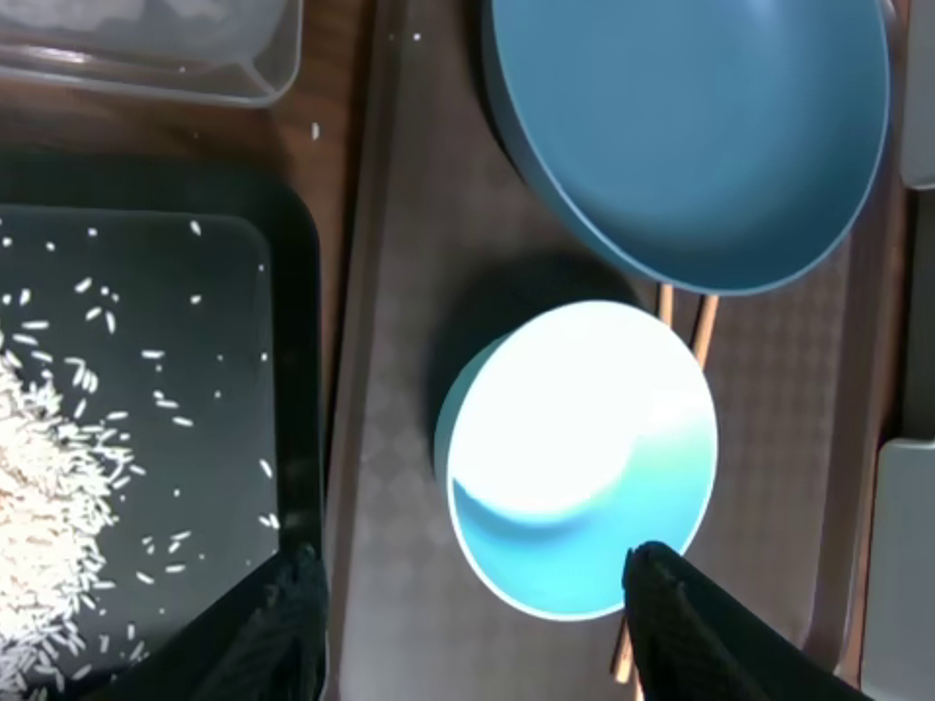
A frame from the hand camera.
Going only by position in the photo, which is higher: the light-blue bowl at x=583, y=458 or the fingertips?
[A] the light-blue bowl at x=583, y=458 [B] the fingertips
A
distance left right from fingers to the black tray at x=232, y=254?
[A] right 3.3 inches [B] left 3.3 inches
B
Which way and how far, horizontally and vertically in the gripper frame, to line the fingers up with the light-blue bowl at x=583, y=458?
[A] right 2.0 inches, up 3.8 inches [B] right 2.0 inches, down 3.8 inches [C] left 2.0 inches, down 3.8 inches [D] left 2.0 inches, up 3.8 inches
B
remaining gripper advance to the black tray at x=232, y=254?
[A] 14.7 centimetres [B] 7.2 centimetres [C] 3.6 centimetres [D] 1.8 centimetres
A
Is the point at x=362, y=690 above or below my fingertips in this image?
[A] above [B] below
B
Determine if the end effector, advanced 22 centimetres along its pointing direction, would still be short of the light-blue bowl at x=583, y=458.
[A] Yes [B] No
B
